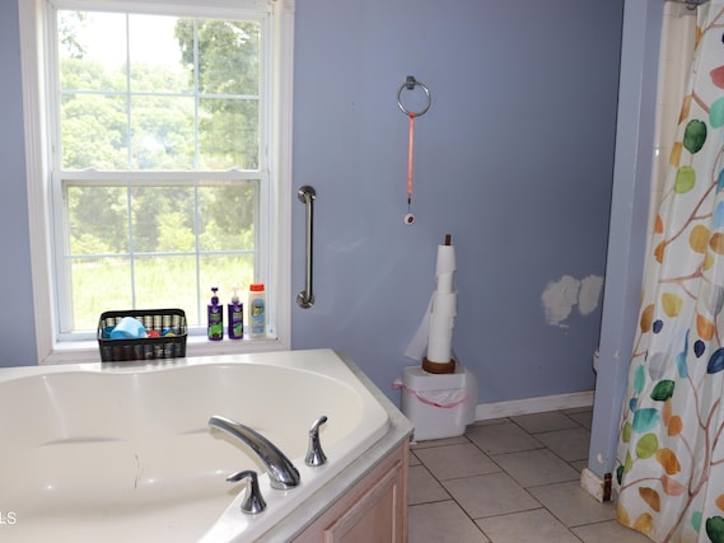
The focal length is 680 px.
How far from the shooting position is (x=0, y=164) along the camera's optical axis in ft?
8.11

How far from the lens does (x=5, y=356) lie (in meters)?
2.60

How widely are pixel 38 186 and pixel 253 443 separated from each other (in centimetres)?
147

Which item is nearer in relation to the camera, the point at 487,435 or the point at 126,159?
the point at 126,159

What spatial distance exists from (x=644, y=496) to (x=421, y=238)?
4.48 ft

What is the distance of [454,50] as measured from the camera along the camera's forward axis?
2972mm

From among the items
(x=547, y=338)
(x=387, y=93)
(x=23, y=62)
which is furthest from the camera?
(x=547, y=338)

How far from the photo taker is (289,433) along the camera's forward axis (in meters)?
2.51

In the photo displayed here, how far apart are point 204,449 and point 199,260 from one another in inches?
31.4

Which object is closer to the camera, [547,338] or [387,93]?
[387,93]

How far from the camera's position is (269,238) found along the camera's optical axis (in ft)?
9.58

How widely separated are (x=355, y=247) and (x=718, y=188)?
1421 millimetres

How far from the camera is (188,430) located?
2.52 meters

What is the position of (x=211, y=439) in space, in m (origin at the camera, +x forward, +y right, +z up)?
(2.51, -0.55, -0.62)

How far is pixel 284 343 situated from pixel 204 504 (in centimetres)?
77

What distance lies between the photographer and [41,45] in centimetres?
249

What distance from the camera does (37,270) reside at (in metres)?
2.57

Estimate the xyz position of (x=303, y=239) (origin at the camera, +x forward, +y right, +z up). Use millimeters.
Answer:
(2869, -246, 134)

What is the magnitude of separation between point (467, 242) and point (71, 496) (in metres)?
1.93

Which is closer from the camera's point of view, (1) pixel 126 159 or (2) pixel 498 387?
(1) pixel 126 159

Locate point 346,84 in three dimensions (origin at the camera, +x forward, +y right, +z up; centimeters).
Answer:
(282, -6, 77)

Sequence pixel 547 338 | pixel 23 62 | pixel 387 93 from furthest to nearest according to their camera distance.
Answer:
pixel 547 338 → pixel 387 93 → pixel 23 62

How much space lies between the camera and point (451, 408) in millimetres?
3086
